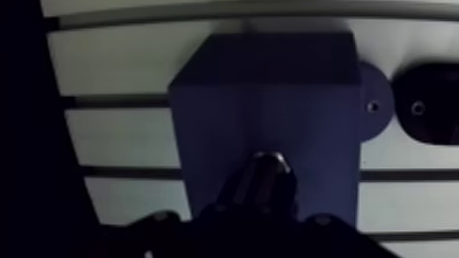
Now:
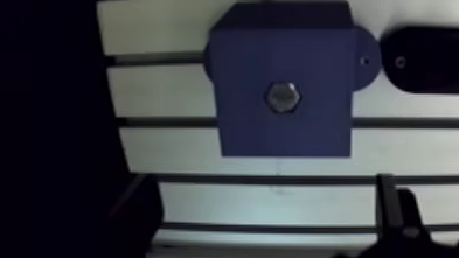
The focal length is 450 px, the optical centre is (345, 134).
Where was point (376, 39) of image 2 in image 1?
[387, 78]
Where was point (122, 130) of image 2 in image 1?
[87, 179]
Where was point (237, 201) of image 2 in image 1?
hidden
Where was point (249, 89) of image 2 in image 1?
[224, 159]
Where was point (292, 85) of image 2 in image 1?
[280, 156]
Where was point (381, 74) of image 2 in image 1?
[394, 122]
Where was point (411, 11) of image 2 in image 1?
[432, 43]
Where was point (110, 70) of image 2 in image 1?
[68, 112]
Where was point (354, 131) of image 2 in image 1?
[362, 185]
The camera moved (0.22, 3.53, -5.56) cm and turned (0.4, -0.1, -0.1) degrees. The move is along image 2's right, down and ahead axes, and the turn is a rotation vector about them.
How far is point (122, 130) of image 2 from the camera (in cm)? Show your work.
In image 1: (87, 179)
Lens distortion: too large to triangulate
Estimated depth: about 31.9 cm
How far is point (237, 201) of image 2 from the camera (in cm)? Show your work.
In image 1: hidden, so can't triangulate
Estimated depth: about 35.3 cm
